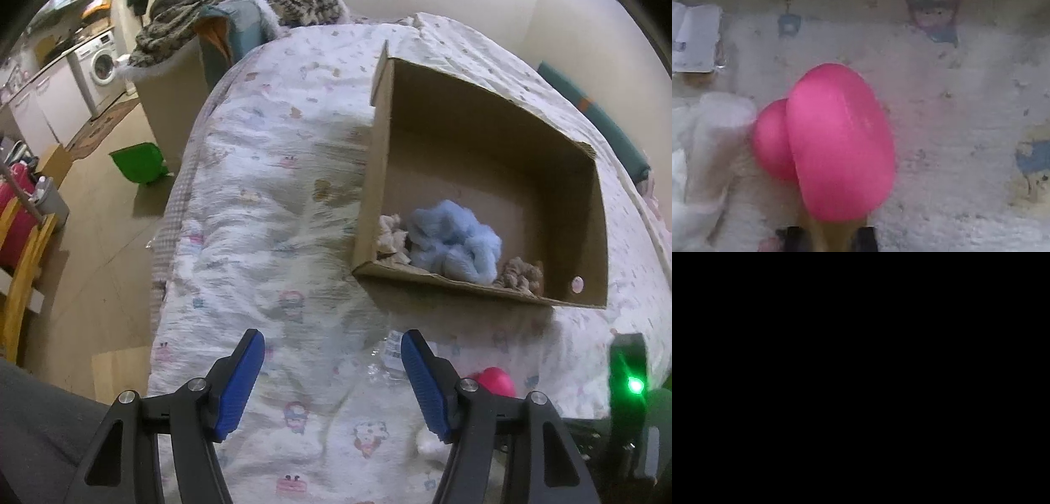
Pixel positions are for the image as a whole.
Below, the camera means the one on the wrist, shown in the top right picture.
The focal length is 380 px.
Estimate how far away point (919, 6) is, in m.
0.13
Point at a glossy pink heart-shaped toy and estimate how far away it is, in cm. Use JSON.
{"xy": [838, 142], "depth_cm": 9.6}
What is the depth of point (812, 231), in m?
0.13
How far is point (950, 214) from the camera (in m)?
0.12
